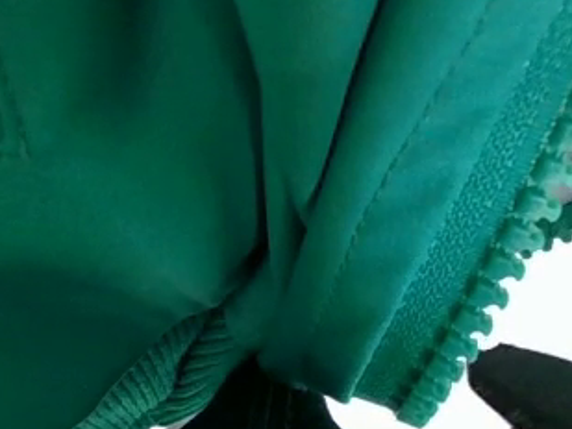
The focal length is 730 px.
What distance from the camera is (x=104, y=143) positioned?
9.2cm

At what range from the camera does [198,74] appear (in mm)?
93

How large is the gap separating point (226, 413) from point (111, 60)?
0.168 ft

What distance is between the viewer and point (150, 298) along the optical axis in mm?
111

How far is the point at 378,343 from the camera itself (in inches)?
4.24

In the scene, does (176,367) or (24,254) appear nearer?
(24,254)

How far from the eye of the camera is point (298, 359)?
11.3 centimetres

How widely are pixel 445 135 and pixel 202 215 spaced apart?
0.038 meters

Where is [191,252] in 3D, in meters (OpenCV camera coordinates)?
(-0.014, 0.006, 0.109)

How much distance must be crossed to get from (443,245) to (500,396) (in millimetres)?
34

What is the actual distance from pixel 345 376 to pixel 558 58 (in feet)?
0.184

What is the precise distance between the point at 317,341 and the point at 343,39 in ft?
0.159

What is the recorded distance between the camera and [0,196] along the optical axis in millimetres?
88

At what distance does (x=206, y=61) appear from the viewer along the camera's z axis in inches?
3.62

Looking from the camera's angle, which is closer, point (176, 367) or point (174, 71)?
point (174, 71)

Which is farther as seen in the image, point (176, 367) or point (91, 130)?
point (176, 367)

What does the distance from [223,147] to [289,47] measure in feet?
0.081

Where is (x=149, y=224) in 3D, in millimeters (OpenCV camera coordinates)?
(-19, 2, 102)

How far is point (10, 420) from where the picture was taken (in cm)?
11.0

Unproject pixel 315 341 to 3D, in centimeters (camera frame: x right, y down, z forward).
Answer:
(0.5, 1.9, 10.9)

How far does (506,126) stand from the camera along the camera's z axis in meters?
0.087
